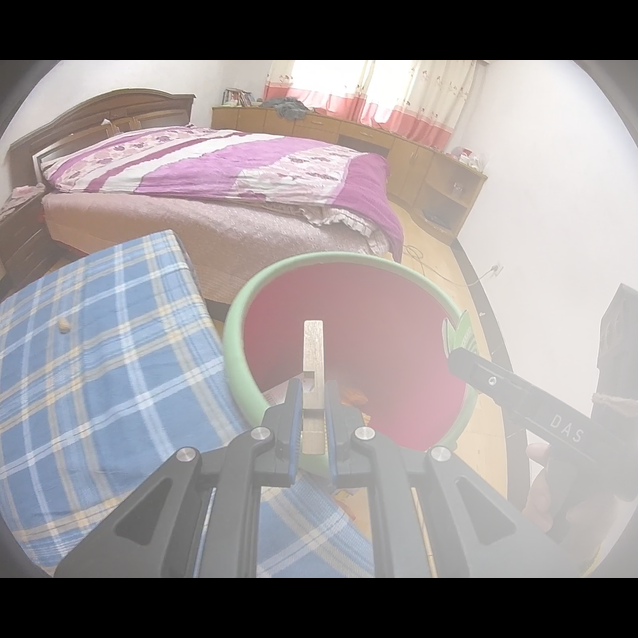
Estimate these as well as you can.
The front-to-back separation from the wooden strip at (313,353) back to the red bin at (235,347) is 35 millimetres.
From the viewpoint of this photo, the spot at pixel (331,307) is 321 millimetres away.
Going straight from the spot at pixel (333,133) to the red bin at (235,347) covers 2923 millimetres.
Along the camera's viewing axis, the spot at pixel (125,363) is 164 millimetres out.
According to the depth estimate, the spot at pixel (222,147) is 1048 millimetres from the camera.
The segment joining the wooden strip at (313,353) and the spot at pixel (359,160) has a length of 1285 millimetres.
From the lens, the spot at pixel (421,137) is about 2139 millimetres away.
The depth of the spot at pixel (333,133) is 2133 millimetres.
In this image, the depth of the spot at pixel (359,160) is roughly 1055 millimetres.
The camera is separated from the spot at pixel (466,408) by 181 millimetres.
